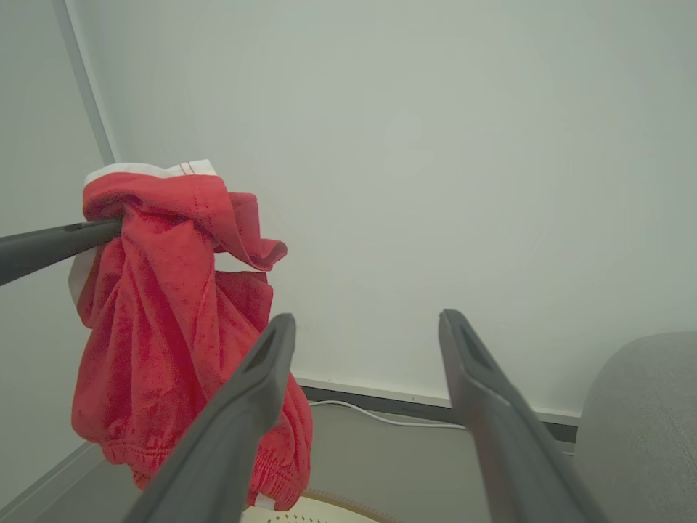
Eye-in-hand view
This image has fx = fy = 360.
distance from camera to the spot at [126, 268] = 184 millimetres
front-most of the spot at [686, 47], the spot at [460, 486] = The spot at [686, 47]
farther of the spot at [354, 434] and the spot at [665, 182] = The spot at [354, 434]
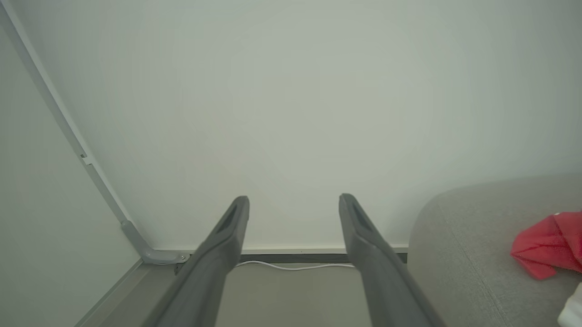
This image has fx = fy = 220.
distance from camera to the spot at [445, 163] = 514 millimetres
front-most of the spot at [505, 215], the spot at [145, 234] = The spot at [505, 215]
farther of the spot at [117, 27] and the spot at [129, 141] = The spot at [129, 141]
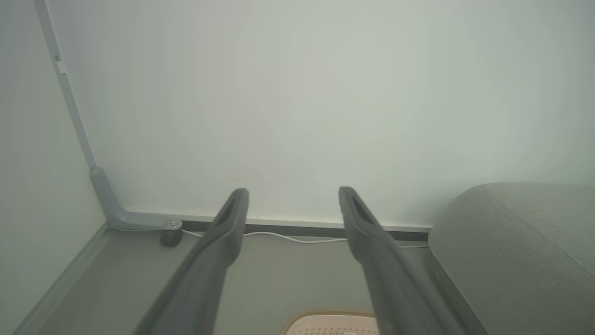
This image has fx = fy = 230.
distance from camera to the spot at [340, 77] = 504 millimetres
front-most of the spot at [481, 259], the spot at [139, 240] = The spot at [481, 259]
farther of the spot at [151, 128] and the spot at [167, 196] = The spot at [167, 196]
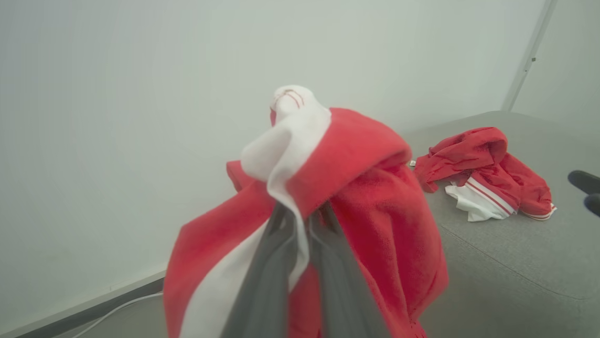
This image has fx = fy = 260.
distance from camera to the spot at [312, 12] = 523 millimetres
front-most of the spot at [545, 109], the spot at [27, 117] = The spot at [27, 117]
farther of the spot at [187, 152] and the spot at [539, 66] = The spot at [539, 66]
